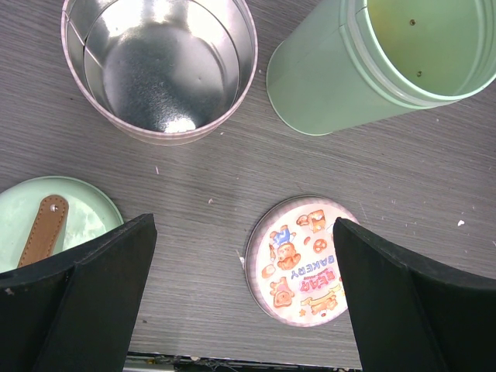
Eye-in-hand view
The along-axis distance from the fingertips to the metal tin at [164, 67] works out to 6.9 in.
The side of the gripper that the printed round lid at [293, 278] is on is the right.
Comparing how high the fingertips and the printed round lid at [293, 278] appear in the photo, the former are higher.
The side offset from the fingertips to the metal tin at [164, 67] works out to 2.9 in left.
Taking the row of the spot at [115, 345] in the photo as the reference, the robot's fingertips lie above it.
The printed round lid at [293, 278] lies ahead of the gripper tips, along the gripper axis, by 1.6 in.
